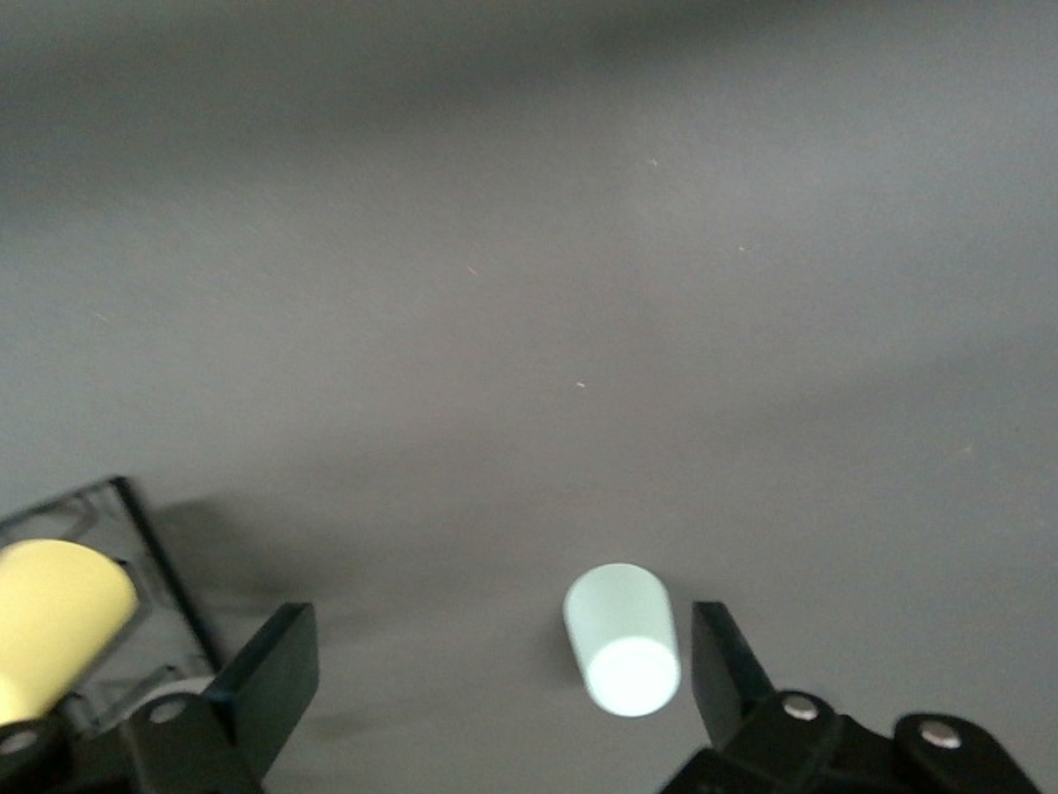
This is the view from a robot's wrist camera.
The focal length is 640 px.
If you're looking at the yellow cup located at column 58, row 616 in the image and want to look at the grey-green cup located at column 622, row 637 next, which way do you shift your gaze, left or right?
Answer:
right
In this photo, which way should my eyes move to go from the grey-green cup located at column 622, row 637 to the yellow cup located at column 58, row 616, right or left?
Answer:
left
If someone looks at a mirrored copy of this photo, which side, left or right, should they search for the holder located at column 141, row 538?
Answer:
right
